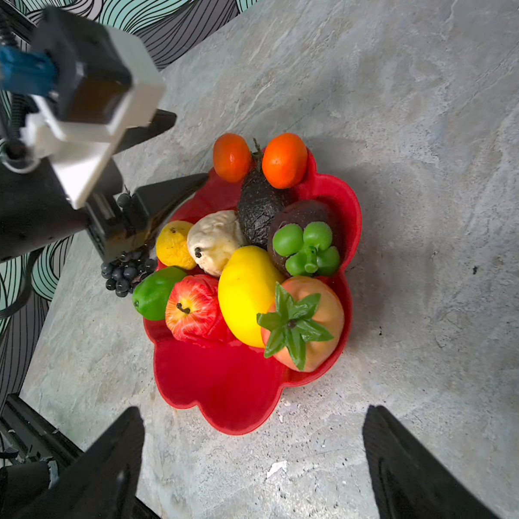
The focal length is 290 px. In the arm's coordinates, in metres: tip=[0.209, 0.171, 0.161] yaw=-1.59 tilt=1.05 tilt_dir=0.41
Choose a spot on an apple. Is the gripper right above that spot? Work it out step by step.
Apple: pixel (191, 310)
Going straight down, the gripper lands at: (378, 416)
Gap right in the picture ≈ -0.137 m
Gap up in the picture ≈ 0.079 m
Picture right, in the arm's axes = (cos(yaw), sin(yaw)) = (cos(-1.59), sin(-1.59)) = (-0.019, -1.000)
Picture up, in the arm's axes = (-sin(yaw), cos(yaw)) = (1.000, -0.019)
Move = gap right × picture right + gap up × picture up = -0.137 × (-0.019, -1.000) + 0.079 × (1.000, -0.019) = (0.082, 0.135) m
Target = tip + move = (0.209, 0.171) + (0.082, 0.135) = (0.291, 0.306) m
Distance to move = √(0.082² + 0.135²) = 0.158 m
Lined up (within 0.02 m)? 0.158 ≥ 0.02, so no
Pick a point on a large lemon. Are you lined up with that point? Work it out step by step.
Large lemon: pixel (245, 292)
Going straight down, the gripper lands at: (378, 416)
Gap right in the picture ≈ -0.076 m
Gap up in the picture ≈ 0.085 m
Picture right, in the arm's axes = (cos(yaw), sin(yaw)) = (cos(-1.59), sin(-1.59)) = (-0.019, -1.000)
Picture up, in the arm's axes = (-sin(yaw), cos(yaw)) = (1.000, -0.019)
Move = gap right × picture right + gap up × picture up = -0.076 × (-0.019, -1.000) + 0.085 × (1.000, -0.019) = (0.086, 0.074) m
Target = tip + move = (0.209, 0.171) + (0.086, 0.074) = (0.295, 0.245) m
Distance to move = √(0.086² + 0.074²) = 0.113 m
Lined up (within 0.02 m)? 0.113 ≥ 0.02, so no
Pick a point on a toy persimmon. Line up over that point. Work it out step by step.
Toy persimmon: pixel (309, 328)
Going straight down, the gripper lands at: (378, 416)
Gap right in the picture ≈ -0.014 m
Gap up in the picture ≈ 0.046 m
Picture right, in the arm's axes = (cos(yaw), sin(yaw)) = (cos(-1.59), sin(-1.59)) = (-0.019, -1.000)
Picture up, in the arm's axes = (-sin(yaw), cos(yaw)) = (1.000, -0.019)
Move = gap right × picture right + gap up × picture up = -0.014 × (-0.019, -1.000) + 0.046 × (1.000, -0.019) = (0.046, 0.013) m
Target = tip + move = (0.209, 0.171) + (0.046, 0.013) = (0.255, 0.184) m
Distance to move = √(0.046² + 0.013²) = 0.048 m
Lined up before moving (within 0.02 m)? 0.048 ≥ 0.02, so no
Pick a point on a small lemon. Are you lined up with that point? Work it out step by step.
Small lemon: pixel (173, 244)
Going straight down, the gripper lands at: (378, 416)
Gap right in the picture ≈ -0.176 m
Gap up in the picture ≈ 0.157 m
Picture right, in the arm's axes = (cos(yaw), sin(yaw)) = (cos(-1.59), sin(-1.59)) = (-0.019, -1.000)
Picture up, in the arm's axes = (-sin(yaw), cos(yaw)) = (1.000, -0.019)
Move = gap right × picture right + gap up × picture up = -0.176 × (-0.019, -1.000) + 0.157 × (1.000, -0.019) = (0.160, 0.173) m
Target = tip + move = (0.209, 0.171) + (0.160, 0.173) = (0.369, 0.344) m
Distance to move = √(0.160² + 0.173²) = 0.236 m
Lined up (within 0.02 m)? 0.236 ≥ 0.02, so no
